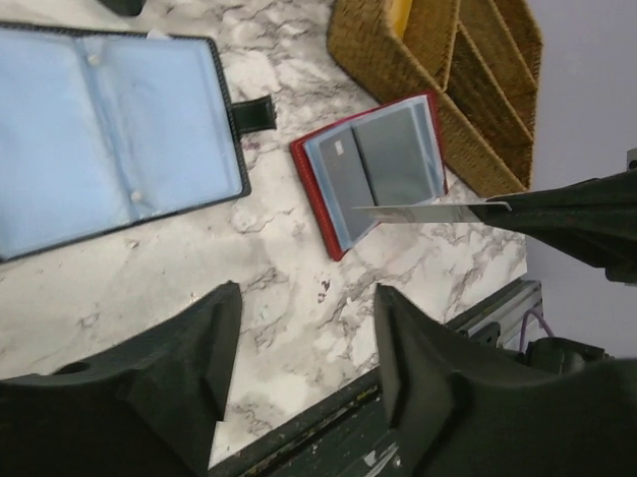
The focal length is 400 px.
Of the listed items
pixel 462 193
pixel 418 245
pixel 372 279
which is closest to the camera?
pixel 372 279

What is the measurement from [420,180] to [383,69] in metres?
0.101

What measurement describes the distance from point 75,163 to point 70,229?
33 millimetres

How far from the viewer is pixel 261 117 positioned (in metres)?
0.269

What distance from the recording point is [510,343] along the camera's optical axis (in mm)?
631

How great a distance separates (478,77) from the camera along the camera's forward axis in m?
0.446

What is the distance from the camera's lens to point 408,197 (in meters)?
0.368

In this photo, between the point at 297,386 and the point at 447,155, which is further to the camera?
the point at 447,155

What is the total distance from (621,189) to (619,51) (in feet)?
1.926

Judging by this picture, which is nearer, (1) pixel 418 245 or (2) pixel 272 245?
(2) pixel 272 245

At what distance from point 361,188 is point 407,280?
0.128 meters

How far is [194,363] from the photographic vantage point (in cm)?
9.6

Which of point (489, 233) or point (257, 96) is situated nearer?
point (257, 96)

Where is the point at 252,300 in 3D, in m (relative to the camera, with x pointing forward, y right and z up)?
(0.281, -0.046, -0.044)

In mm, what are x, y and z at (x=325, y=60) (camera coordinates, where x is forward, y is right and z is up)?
(338, 6, 151)

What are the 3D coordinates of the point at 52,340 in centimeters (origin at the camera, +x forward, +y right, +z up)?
(19.4, -13.0, -5.0)

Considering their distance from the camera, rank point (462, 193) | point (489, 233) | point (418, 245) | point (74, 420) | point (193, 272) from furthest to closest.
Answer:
point (489, 233), point (462, 193), point (418, 245), point (193, 272), point (74, 420)

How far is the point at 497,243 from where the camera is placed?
60.7 centimetres

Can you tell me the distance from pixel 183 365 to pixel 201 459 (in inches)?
1.23

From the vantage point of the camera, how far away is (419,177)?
0.363 metres

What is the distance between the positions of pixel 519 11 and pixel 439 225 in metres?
0.329

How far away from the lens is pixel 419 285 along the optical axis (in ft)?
1.447

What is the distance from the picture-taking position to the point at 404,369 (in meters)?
0.095
